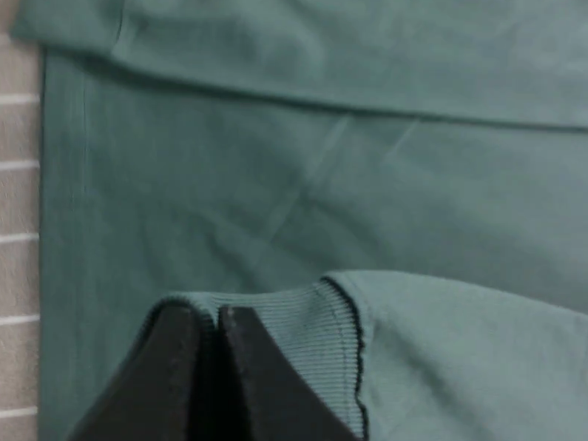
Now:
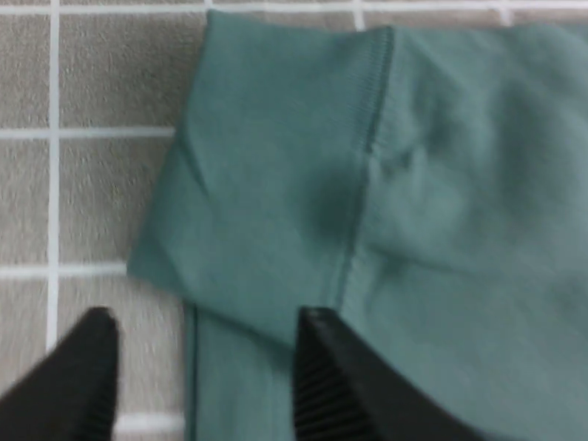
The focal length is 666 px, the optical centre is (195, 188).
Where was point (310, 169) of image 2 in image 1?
out of view
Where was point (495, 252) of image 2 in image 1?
[194, 18]
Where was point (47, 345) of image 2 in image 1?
out of view
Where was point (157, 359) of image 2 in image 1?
[25, 74]
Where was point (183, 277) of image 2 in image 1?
[37, 37]
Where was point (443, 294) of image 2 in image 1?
[167, 36]
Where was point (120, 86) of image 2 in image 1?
out of view
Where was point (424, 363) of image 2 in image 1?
[159, 67]
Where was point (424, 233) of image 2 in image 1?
[159, 12]
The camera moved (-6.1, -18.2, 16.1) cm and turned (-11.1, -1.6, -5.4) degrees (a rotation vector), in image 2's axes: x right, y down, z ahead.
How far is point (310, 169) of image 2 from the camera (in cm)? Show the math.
Match in image 1: out of view, so can't triangulate
Estimated depth ≈ 18.6 cm
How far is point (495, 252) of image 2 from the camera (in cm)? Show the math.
Match in image 1: (194, 18)
Lens distortion: small
With the camera's turn undone = (194, 18) rotated by (11.1, 1.6, 5.4) degrees = (237, -127)
Shift in y = -127 - 252 = -379 px
Pixels from centre = -127 - 188 = -315 px
Depth = (focal length × move down - pixels from centre × move ahead) / shift = (666 × (-18.2) - (-315) × 16.1) / (-379) = (-12121.2 - (-5071.5)) / (-379) = -7049.7 / (-379) = 18.6 cm
